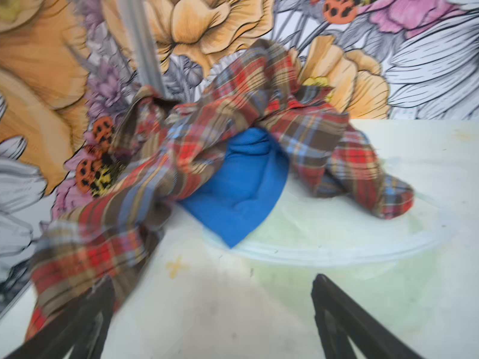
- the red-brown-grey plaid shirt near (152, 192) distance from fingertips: 0.094 metres
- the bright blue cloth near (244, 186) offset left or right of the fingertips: 0.044 metres right
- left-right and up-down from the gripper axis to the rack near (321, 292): not in view
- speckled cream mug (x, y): can't see any speckled cream mug
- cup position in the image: no cup in this image
